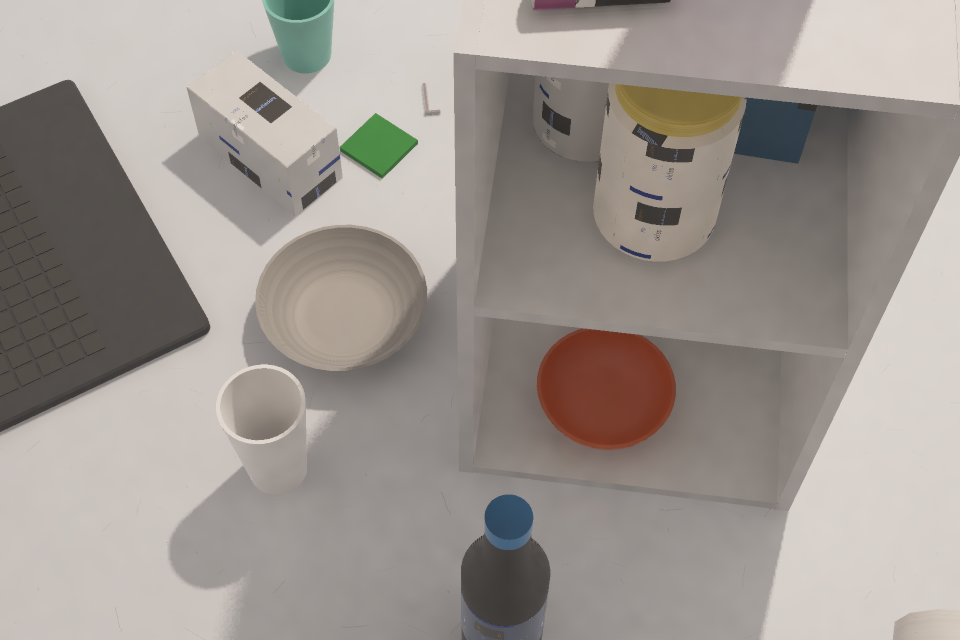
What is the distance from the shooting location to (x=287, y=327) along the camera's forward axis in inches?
47.45

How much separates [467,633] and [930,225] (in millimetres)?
569

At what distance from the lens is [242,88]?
1.257 m

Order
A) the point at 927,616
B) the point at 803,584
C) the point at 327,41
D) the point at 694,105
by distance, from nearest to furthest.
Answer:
the point at 694,105
the point at 927,616
the point at 803,584
the point at 327,41

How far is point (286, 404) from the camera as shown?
110.4 centimetres

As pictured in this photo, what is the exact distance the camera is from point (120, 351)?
119.2 centimetres

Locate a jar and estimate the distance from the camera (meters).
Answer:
(663, 168), 0.857 meters

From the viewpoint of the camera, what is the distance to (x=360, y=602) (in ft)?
3.593

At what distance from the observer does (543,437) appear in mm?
1155

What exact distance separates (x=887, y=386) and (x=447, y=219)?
1.319 ft

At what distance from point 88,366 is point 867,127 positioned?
64.6 centimetres

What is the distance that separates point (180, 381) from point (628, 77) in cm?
59.5

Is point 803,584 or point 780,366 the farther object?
point 780,366

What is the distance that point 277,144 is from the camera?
4.022 ft

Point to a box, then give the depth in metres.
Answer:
[266,132], 1.232 metres

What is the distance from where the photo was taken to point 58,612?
3.575ft

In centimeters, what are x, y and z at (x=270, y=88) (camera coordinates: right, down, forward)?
(-18.3, -20.2, 125.7)

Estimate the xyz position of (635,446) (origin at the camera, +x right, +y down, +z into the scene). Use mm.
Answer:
(124, 101, 1151)

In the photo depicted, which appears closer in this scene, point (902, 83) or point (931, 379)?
point (902, 83)
